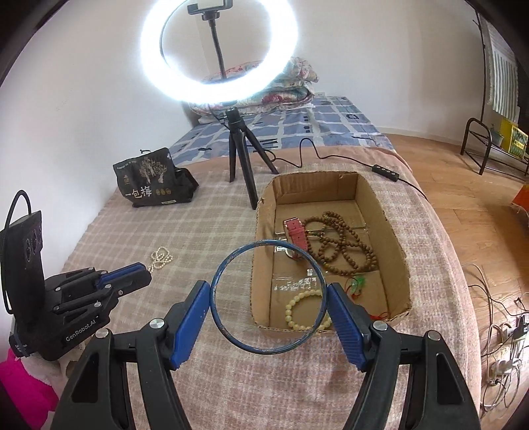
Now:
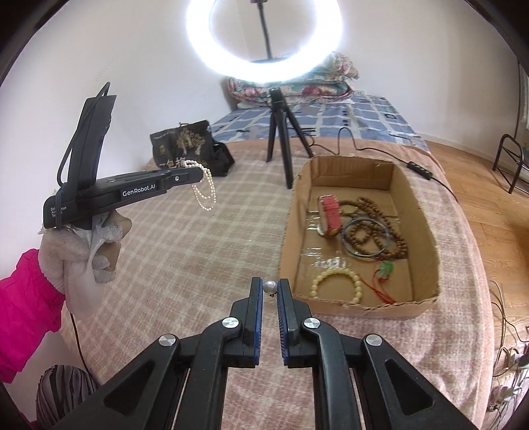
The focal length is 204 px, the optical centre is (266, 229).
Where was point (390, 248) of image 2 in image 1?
[360, 262]
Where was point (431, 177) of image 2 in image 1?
[398, 178]
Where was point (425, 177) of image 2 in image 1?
[391, 179]
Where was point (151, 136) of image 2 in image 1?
[114, 166]
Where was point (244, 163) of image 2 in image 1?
[208, 186]
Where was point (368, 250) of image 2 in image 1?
[337, 267]
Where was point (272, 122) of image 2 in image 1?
[231, 143]
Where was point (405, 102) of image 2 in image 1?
[366, 98]
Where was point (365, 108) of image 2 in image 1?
[326, 110]
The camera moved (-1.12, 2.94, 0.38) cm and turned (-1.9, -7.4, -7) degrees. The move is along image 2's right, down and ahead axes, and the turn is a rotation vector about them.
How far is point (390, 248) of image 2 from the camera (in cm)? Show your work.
Same point in image 1: (360, 262)
Lens distortion: too large to triangulate
Depth by eye ≈ 24.6 cm
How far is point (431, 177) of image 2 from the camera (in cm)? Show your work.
Same point in image 1: (398, 178)
Lens distortion: too large to triangulate
Depth by eye ≈ 33.5 cm
